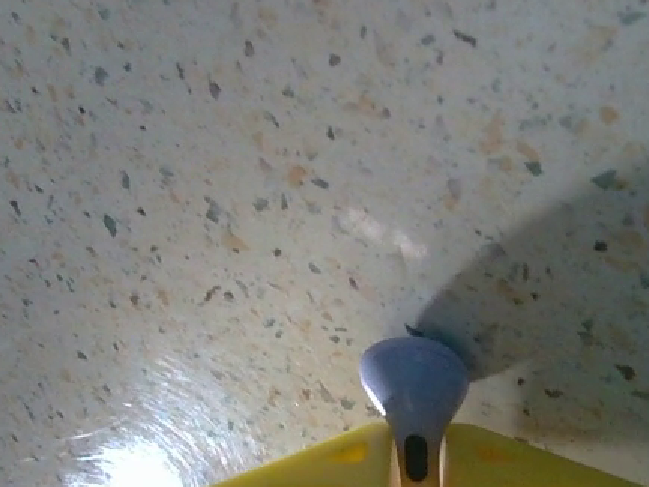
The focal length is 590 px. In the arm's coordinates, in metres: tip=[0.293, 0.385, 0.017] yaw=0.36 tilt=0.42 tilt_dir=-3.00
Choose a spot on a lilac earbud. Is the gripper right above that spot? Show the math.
Lilac earbud: pixel (412, 387)
Spot straight below the gripper: (418, 451)
Error right in the picture ≈ 0.001 m
Error up in the picture ≈ 0.016 m
Picture right, in the arm's axes = (cos(yaw), sin(yaw)) = (cos(0.36), sin(0.36)) = (0.936, 0.352)
Picture up, in the arm's axes = (-sin(yaw), cos(yaw)) = (-0.352, 0.936)
Move = error right × picture right + error up × picture up = 0.001 × (0.936, 0.352) + 0.016 × (-0.352, 0.936) = (-0.005, 0.015) m
Goal = tip + move = (0.293, 0.385) + (-0.005, 0.015) = (0.288, 0.400) m
Distance to move = √((-0.005)² + 0.015²) = 0.016 m
Lined up (within 0.02 m)? 0.016 < 0.02, so yes
